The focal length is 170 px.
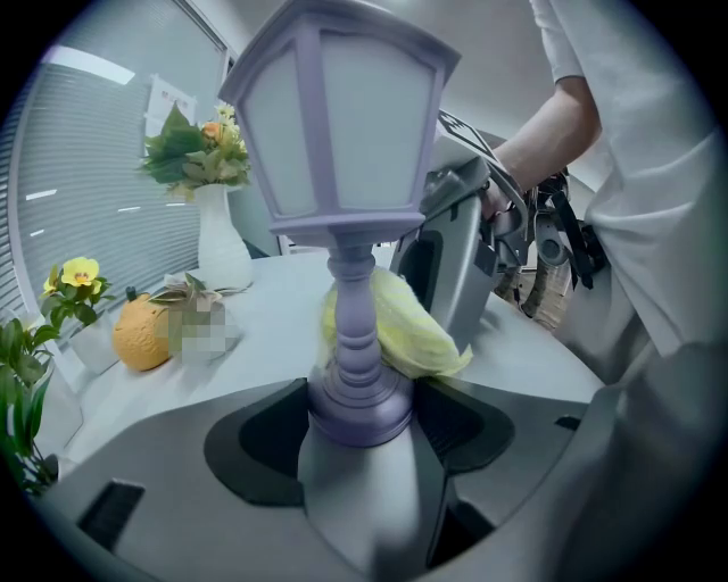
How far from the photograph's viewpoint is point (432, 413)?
0.070m

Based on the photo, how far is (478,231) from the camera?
8.2 cm

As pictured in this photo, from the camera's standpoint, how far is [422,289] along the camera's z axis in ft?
0.437

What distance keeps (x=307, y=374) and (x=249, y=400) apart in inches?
3.07

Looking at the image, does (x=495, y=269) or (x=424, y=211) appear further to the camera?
(x=424, y=211)

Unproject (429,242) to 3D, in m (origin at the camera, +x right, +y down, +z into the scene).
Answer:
(0.047, -0.036, 0.117)

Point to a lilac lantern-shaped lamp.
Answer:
[340, 124]

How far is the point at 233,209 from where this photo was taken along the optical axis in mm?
1484

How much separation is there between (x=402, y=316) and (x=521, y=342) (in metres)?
0.168

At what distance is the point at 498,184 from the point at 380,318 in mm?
115

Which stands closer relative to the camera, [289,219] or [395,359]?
[289,219]

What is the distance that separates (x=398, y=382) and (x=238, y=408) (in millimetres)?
75

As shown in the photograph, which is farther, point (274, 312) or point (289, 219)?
point (274, 312)

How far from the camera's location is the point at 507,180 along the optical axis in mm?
88

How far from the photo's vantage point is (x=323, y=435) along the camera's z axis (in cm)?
7.5

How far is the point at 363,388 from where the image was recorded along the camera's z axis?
0.251ft

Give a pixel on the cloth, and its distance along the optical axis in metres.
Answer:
(404, 323), 0.079 metres

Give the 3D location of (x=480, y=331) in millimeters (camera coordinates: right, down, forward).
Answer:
(129, 43, 167)

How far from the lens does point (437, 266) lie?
98 millimetres
